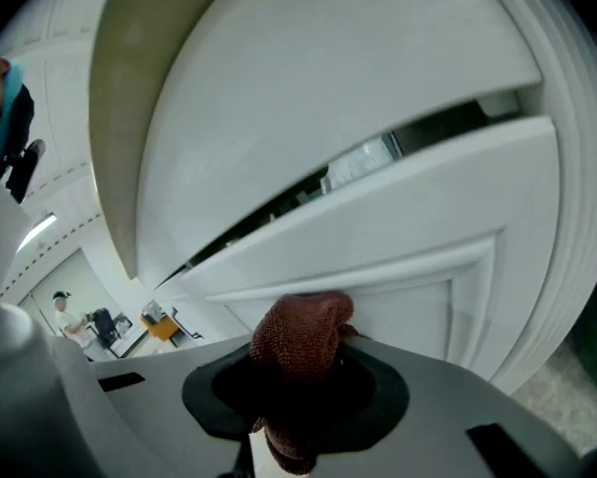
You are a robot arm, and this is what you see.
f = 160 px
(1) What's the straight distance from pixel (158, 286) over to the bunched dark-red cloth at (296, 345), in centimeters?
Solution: 41.1 centimeters
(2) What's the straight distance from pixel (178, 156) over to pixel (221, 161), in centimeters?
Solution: 3.5 centimeters
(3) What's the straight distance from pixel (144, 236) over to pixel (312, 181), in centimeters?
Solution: 24.2 centimeters
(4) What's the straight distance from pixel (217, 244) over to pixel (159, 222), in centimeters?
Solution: 8.0 centimeters
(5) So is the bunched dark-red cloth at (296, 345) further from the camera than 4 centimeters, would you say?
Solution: yes
